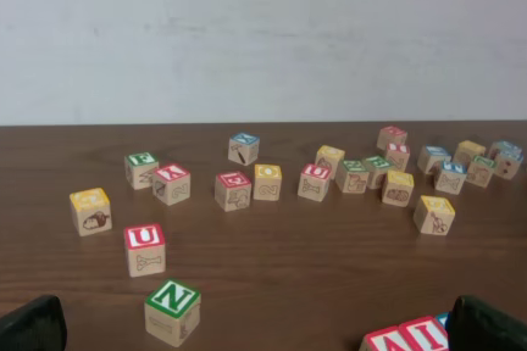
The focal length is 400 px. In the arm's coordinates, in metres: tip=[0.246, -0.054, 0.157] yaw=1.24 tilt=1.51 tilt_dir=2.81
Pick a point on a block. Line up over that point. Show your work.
Block: at (172, 305)
Where the gripper would land: below the picture
Offset right in the picture: about -0.041 m
Offset up in the picture: about 0.128 m
Picture right, in the arm's axes = (cos(yaw), sin(yaw)) = (cos(1.24), sin(1.24)) = (0.325, 0.946)
Picture up, in the arm's axes = (-sin(yaw), cos(yaw)) = (-0.946, 0.325)
Move = offset right * picture right + offset up * picture up = -0.041 * (0.325, 0.946) + 0.128 * (-0.946, 0.325) = (-0.134, 0.003) m
Goal = tip + move = (0.246, -0.054) + (-0.134, 0.003) = (0.112, -0.051) m
Distance to move = sqrt((-0.134)^2 + 0.003^2) = 0.134 m
Lined up before the move (within 0.02 m)? 0.134 >= 0.02, so no
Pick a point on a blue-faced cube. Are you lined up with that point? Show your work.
Blue-faced cube: at (243, 143)
Where the gripper would land: below the picture
Offset right in the picture: about 0.000 m
Offset up in the picture: about 0.397 m
Picture right, in the arm's axes = (cos(yaw), sin(yaw)) = (cos(1.24), sin(1.24)) = (0.325, 0.946)
Picture up, in the arm's axes = (-sin(yaw), cos(yaw)) = (-0.946, 0.325)
Move = offset right * picture right + offset up * picture up = 0.000 * (0.325, 0.946) + 0.397 * (-0.946, 0.325) = (-0.376, 0.129) m
Goal = tip + move = (0.246, -0.054) + (-0.376, 0.129) = (-0.130, 0.075) m
Distance to move = sqrt((-0.376)^2 + 0.129^2) = 0.398 m
Lined up (within 0.02 m)? 0.398 >= 0.02, so no
